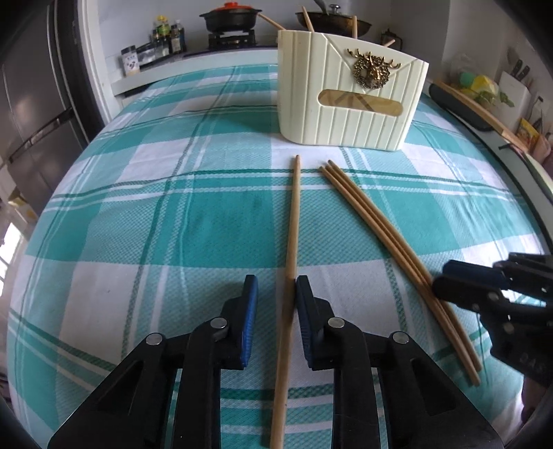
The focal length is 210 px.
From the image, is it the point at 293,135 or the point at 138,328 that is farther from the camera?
the point at 293,135

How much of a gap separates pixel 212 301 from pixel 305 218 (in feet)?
0.293

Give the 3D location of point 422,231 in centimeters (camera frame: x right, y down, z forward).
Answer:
(12.7, 0.3, 15.2)

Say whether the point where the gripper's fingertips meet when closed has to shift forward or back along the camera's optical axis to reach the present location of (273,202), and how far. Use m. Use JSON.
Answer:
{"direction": "forward", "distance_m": 0.039}

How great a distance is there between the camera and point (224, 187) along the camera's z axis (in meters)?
0.180

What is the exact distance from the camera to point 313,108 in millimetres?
185

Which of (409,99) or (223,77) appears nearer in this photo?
(409,99)

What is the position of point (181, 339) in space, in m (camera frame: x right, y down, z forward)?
(-0.037, 0.044, 0.070)

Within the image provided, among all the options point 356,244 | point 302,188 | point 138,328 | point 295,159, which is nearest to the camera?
point 138,328

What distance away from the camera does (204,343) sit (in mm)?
65

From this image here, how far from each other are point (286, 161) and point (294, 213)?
0.225ft

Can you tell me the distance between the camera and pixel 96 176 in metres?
0.200

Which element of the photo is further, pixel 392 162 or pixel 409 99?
pixel 392 162

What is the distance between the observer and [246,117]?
0.264 metres

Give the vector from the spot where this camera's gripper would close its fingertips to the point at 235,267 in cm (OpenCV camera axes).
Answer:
(-2.5, -1.0, 0.5)

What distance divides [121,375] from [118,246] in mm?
129

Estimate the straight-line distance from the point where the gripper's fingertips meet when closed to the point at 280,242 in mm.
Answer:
30

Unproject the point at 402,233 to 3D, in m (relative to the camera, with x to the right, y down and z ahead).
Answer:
(0.104, 0.004, 0.151)

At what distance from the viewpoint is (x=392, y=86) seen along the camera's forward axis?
155 millimetres

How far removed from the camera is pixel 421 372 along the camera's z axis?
0.151 feet

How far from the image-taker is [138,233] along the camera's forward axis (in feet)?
0.490

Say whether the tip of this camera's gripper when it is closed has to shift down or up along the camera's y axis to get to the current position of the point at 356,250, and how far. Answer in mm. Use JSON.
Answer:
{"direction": "up", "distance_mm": 19}

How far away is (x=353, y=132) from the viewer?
204mm

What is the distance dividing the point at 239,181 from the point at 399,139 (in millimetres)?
195

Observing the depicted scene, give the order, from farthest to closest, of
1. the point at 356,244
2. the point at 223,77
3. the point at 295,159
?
the point at 223,77 → the point at 295,159 → the point at 356,244

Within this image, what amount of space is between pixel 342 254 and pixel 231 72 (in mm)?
560

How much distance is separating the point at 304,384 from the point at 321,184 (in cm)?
15.5
